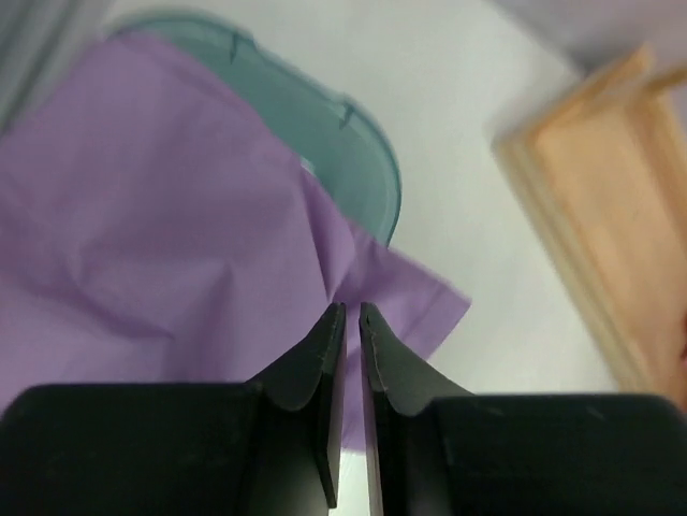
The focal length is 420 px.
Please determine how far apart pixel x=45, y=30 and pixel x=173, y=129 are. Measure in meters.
It comes to 0.211 m.
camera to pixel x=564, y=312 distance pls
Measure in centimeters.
It's 52.9 cm away.
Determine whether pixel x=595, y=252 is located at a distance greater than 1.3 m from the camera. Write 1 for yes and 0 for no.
0
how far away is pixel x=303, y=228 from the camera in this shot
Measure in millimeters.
Looks like 269 mm.
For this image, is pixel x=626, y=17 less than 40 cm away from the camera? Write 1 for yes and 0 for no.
0
